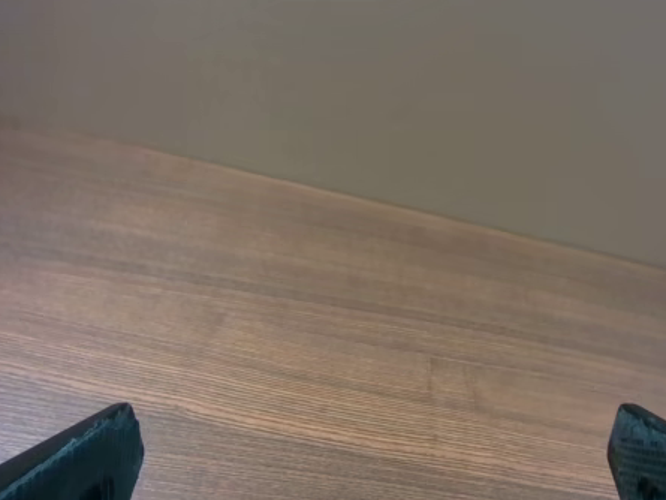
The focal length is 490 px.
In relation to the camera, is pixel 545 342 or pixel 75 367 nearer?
pixel 75 367

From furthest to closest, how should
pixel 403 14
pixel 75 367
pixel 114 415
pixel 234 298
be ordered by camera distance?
pixel 403 14, pixel 234 298, pixel 75 367, pixel 114 415

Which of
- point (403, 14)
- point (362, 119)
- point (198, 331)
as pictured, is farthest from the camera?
point (362, 119)

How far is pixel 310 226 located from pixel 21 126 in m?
0.36

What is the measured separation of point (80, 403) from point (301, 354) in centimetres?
14.0

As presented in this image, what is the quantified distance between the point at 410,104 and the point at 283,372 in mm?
341

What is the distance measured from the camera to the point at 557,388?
1.231ft

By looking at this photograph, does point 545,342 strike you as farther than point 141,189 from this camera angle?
No

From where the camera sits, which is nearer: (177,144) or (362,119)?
(362,119)

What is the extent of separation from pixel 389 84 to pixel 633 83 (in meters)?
0.26

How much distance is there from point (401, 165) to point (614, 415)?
34.9 centimetres

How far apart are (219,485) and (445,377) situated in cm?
18.0

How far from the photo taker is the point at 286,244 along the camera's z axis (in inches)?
19.13

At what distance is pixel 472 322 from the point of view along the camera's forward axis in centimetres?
43.1

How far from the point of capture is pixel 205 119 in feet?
1.92

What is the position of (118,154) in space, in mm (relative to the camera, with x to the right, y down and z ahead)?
(-244, -109, 585)

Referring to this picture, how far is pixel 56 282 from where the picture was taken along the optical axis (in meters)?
0.38

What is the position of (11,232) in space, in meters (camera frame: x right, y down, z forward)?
(-0.260, -0.014, 0.420)

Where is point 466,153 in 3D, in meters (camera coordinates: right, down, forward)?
(0.157, -0.114, 0.561)

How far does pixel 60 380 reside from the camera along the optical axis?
302 mm

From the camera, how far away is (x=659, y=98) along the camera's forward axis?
49.4 centimetres

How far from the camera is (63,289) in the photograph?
0.37 metres

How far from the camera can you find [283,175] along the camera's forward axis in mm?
611
